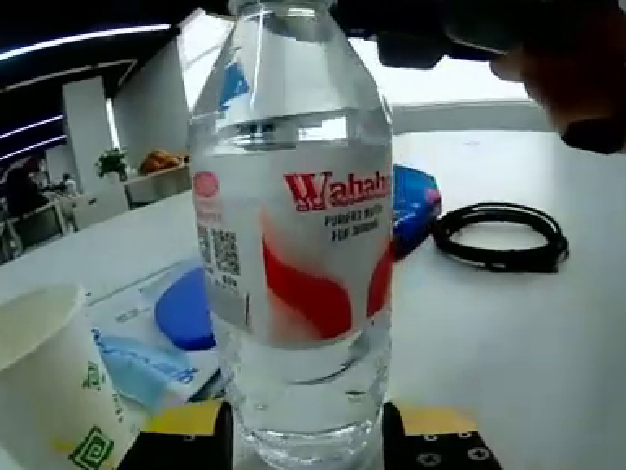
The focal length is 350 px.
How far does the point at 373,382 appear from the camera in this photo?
0.342 ft

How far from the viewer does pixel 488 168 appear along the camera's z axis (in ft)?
2.085

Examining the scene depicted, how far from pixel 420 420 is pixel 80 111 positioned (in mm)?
5687

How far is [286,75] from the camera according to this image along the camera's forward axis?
7.8cm

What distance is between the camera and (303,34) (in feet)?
0.262

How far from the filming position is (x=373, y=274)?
9.4 centimetres

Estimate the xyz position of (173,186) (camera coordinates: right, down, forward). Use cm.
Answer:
(-131.5, -46.2, 303.4)

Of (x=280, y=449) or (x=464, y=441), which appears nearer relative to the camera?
(x=464, y=441)

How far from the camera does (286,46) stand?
79 mm

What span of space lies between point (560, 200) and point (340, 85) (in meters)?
0.447

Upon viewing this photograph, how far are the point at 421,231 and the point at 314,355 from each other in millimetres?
262

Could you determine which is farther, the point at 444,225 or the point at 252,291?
the point at 444,225

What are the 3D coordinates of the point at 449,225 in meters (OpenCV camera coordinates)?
(0.141, -0.011, 0.338)

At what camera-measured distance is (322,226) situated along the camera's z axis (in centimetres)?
8.4

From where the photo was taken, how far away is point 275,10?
0.260ft

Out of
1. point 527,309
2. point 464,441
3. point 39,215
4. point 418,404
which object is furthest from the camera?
point 39,215

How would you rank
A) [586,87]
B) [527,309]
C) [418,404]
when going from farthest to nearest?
[527,309]
[418,404]
[586,87]

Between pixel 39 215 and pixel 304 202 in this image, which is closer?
pixel 304 202

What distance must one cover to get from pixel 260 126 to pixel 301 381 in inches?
2.80

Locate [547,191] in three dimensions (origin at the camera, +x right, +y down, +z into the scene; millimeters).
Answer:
(356, -69, 434)

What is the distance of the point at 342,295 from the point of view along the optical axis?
0.295 ft

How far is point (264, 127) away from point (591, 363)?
19.6 centimetres

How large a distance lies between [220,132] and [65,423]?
0.360 feet
